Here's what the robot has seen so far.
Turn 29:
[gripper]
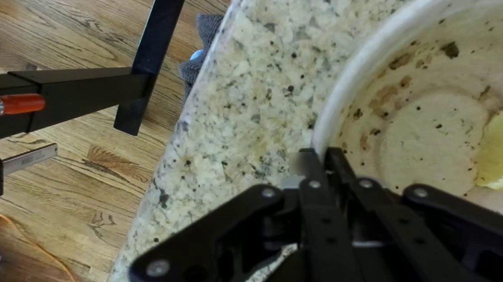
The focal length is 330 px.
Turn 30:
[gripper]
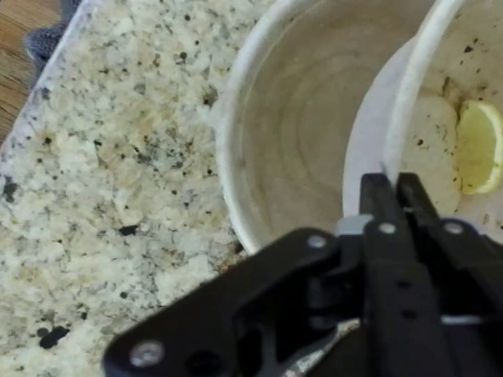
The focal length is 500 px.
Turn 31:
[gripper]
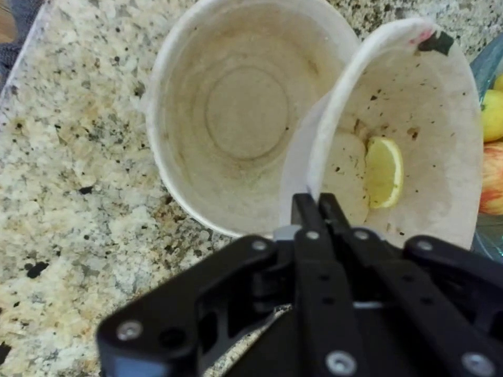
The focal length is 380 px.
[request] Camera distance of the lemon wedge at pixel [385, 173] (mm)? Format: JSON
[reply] {"result_mm": 239}
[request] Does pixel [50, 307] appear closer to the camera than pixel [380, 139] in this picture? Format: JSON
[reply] {"result": false}
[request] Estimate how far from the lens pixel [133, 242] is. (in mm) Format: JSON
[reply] {"result_mm": 349}
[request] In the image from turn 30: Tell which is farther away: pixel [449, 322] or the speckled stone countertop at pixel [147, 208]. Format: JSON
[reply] {"result": "speckled stone countertop at pixel [147, 208]"}
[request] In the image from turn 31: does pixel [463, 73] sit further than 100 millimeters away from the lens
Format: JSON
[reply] {"result": true}
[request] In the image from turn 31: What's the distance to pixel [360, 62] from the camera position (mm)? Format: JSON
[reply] {"result_mm": 170}
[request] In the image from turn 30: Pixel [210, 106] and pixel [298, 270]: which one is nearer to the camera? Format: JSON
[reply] {"result": "pixel [298, 270]"}
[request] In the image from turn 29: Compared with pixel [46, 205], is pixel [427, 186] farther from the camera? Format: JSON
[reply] {"result": false}
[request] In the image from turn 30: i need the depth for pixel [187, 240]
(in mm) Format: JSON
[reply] {"result_mm": 330}
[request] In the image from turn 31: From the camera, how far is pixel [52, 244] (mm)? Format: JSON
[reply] {"result_mm": 321}
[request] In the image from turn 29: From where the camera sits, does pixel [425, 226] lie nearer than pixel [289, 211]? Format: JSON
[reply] {"result": true}
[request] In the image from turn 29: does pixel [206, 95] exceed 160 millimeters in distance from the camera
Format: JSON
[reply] {"result": true}
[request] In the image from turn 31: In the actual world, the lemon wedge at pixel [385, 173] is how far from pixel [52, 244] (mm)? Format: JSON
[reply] {"result_mm": 269}
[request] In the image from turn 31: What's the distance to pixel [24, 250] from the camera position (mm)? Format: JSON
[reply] {"result_mm": 313}
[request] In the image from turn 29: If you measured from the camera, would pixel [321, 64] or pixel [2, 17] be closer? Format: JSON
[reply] {"result": "pixel [321, 64]"}
